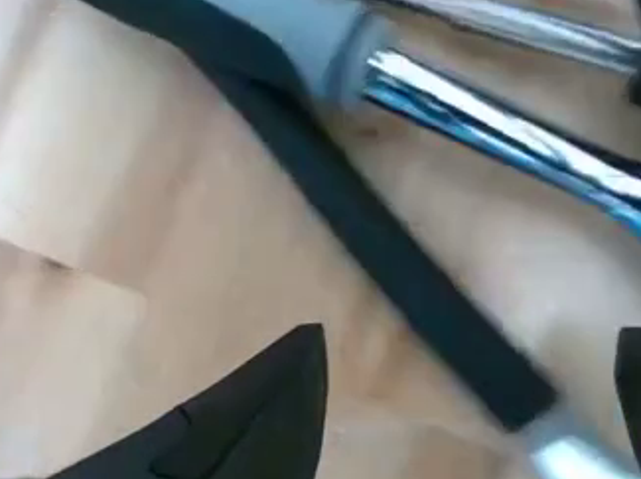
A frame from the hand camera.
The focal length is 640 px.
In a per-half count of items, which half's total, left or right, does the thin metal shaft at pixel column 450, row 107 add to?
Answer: right
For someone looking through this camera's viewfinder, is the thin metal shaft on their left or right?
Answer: right
